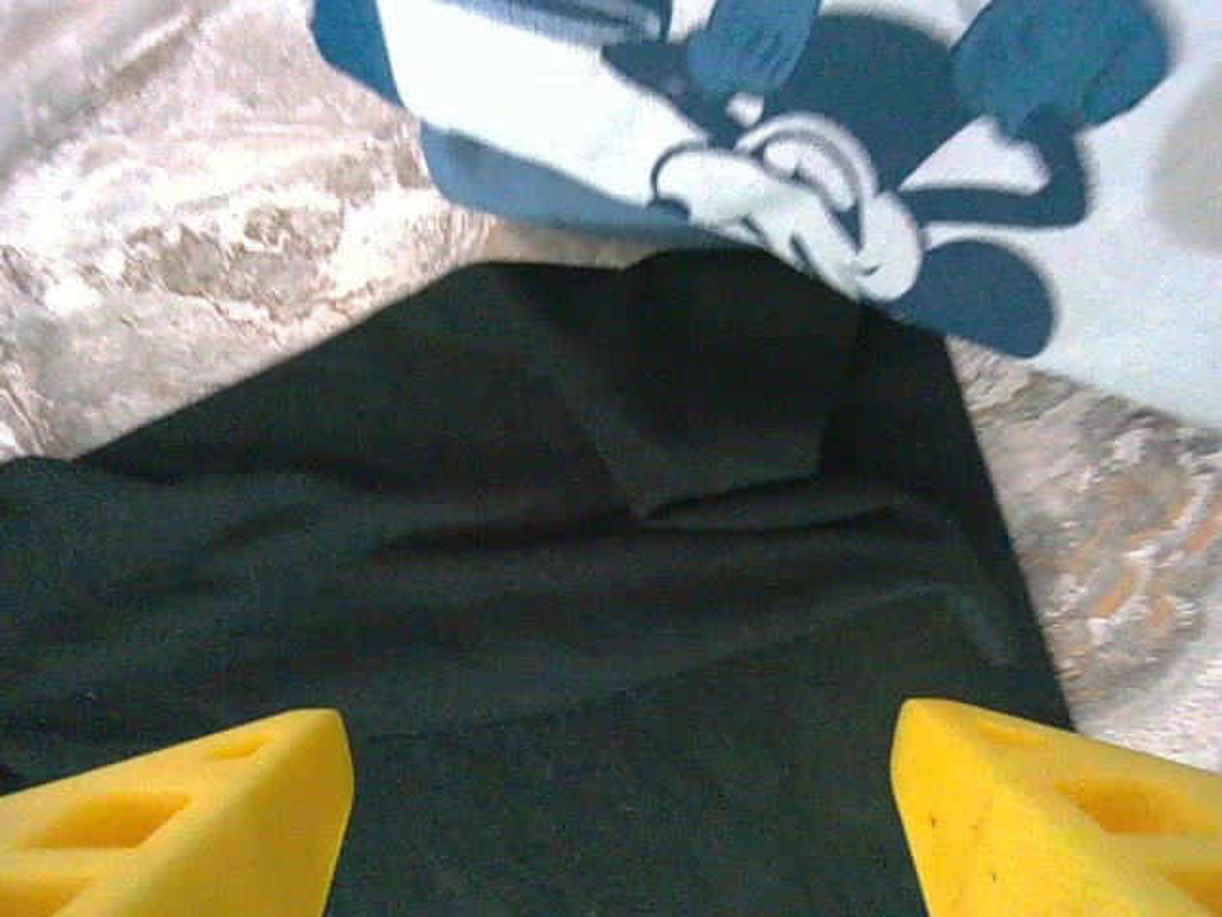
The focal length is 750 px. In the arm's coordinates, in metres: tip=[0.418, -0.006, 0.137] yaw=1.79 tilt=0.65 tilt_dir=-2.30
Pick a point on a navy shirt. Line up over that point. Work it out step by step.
Navy shirt: pixel (802, 134)
Spot straight below the gripper: (789, 620)
Offset right in the picture ≈ 0.021 m
Offset up in the picture ≈ 0.086 m
Picture right, in the arm's axes = (cos(yaw), sin(yaw)) = (cos(1.79), sin(1.79)) = (-0.217, 0.976)
Picture up, in the arm's axes = (-sin(yaw), cos(yaw)) = (-0.976, -0.217)
Move = offset right × picture right + offset up × picture up = 0.021 × (-0.217, 0.976) + 0.086 × (-0.976, -0.217) = (-0.088, 0.002) m
Goal = tip + move = (0.418, -0.006) + (-0.088, 0.002) = (0.330, -0.004) m
Length of the move = √((-0.088)² + 0.002²) = 0.088 m
Lined up to begin with (within 0.02 m)? 0.088 ≥ 0.02, so no
